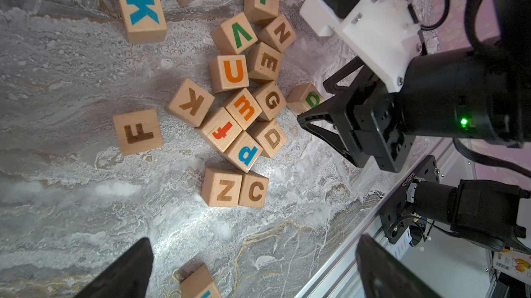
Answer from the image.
Q: What distance is the block at 190,103 from the camera at? Roughly is fine.
A: Depth: 18 cm.
Q: What lateral offset do the fingertips have to make up to be aligned with the block at 190,103? Roughly is fine.
A: Probably 6 cm left.
